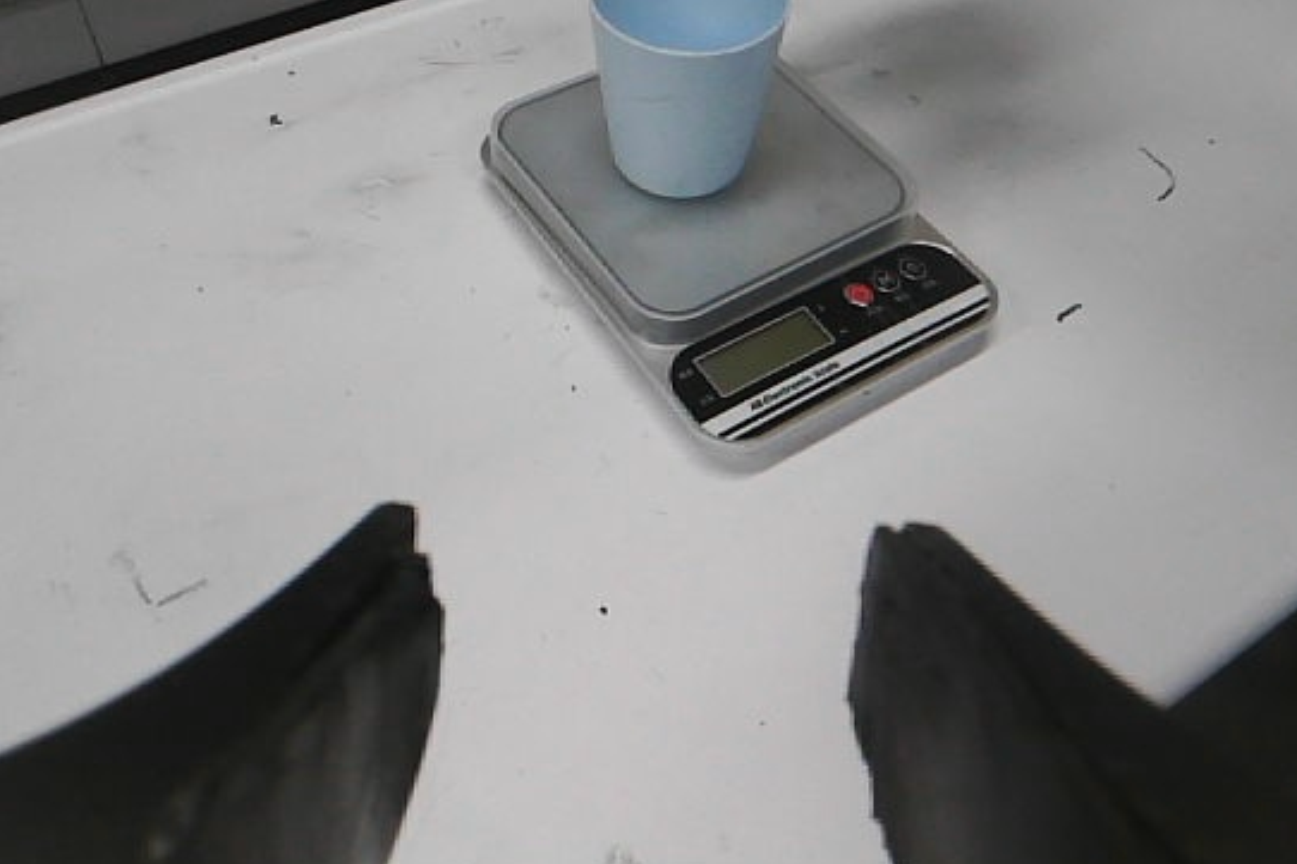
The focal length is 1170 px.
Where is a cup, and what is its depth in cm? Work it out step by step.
Position in the image: (692, 8)
Endpoints: (599, 65), (771, 65)
Apparent size = 771 - 599 = 172 px
Physical size ≈ 6.3 cm
Distance = focal length × physical size / apparent size = 1170 × 6.3 / 172 = 42.9 cm
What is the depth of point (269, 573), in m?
0.405
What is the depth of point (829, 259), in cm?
47.0
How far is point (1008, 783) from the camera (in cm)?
8.8
